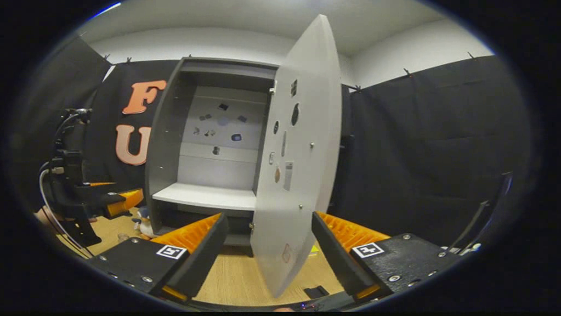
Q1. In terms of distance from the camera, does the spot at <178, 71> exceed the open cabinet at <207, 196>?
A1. no

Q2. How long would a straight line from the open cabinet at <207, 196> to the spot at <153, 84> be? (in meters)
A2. 0.933

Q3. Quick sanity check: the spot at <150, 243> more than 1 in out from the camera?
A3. yes

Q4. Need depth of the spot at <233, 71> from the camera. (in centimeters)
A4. 57.2

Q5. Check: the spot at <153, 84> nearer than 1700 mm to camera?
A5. yes

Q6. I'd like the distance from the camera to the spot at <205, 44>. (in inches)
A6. 43.6

